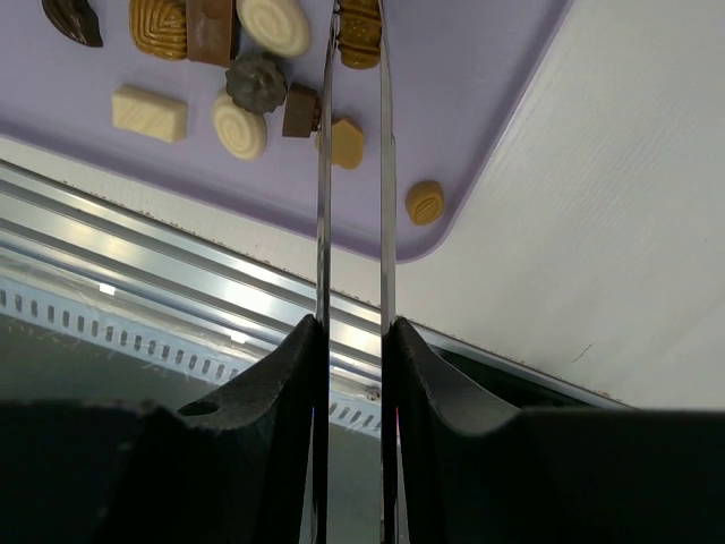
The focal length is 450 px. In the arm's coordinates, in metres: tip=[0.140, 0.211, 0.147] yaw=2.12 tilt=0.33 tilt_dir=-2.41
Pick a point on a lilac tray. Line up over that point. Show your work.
Lilac tray: at (465, 56)
Where the gripper would land: (374, 185)
Error right in the image ≈ 0.045 m
Error up in the image ≈ 0.070 m
Image right, in the arm's axes = (cos(yaw), sin(yaw)) = (cos(2.12), sin(2.12)) = (-0.522, 0.853)
Image up, in the arm's axes = (-sin(yaw), cos(yaw)) = (-0.853, -0.522)
Move = error right * image right + error up * image up = 0.045 * (-0.522, 0.853) + 0.070 * (-0.853, -0.522) = (-0.083, 0.002) m
Goal = tip + move = (0.140, 0.211) + (-0.083, 0.002) = (0.057, 0.213) m
Distance to move = sqrt((-0.083)^2 + 0.002^2) = 0.083 m
Lined up already (within 0.02 m)? 0.083 >= 0.02, so no
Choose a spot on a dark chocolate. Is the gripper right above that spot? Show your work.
Dark chocolate: at (255, 79)
Where the gripper would land: (374, 185)
Error right in the image ≈ -0.057 m
Error up in the image ≈ 0.060 m
Image right, in the arm's axes = (cos(yaw), sin(yaw)) = (cos(2.12), sin(2.12)) = (-0.522, 0.853)
Image up, in the arm's axes = (-sin(yaw), cos(yaw)) = (-0.853, -0.522)
Move = error right * image right + error up * image up = -0.057 * (-0.522, 0.853) + 0.060 * (-0.853, -0.522) = (-0.021, -0.080) m
Goal = tip + move = (0.140, 0.211) + (-0.021, -0.080) = (0.119, 0.131) m
Distance to move = sqrt((-0.021)^2 + (-0.080)^2) = 0.083 m
Lined up (within 0.02 m)? 0.083 >= 0.02, so no
